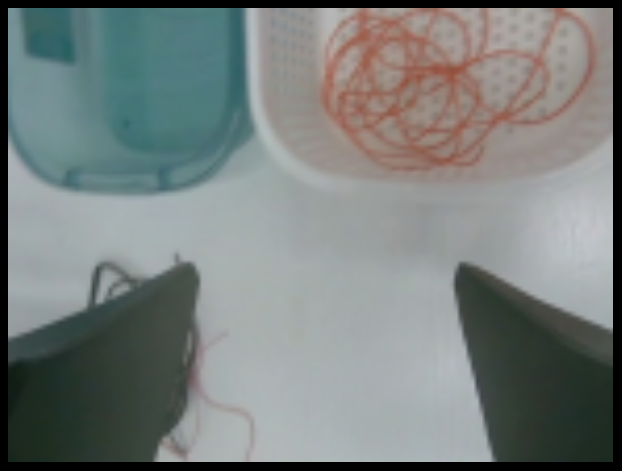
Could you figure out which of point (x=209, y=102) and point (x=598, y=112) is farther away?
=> My answer is point (x=209, y=102).
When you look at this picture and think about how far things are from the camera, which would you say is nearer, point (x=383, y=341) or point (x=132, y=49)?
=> Point (x=383, y=341) is in front.
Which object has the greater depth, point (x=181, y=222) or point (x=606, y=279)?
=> Point (x=181, y=222), by depth.
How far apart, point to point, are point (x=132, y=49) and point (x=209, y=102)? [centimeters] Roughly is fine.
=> They're about 11 cm apart.
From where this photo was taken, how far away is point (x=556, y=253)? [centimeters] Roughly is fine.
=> I'd estimate 32 cm.
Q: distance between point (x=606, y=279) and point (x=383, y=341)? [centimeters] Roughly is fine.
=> Around 17 cm, point to point.
